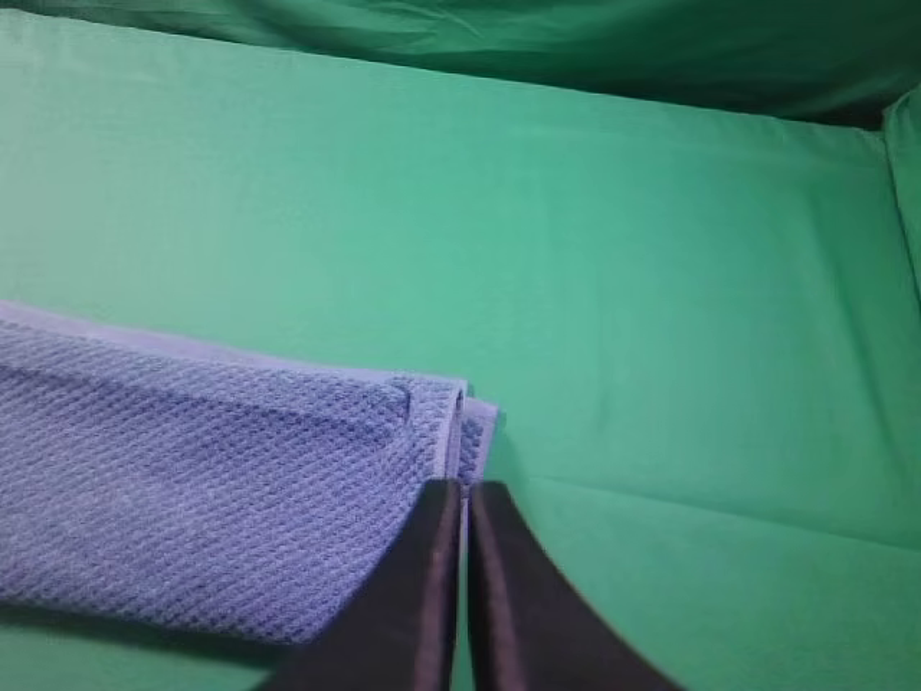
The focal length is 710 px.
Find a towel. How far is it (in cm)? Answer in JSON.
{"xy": [193, 485], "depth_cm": 46.6}
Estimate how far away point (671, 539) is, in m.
0.468
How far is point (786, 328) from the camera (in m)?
0.533
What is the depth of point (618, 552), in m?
0.465
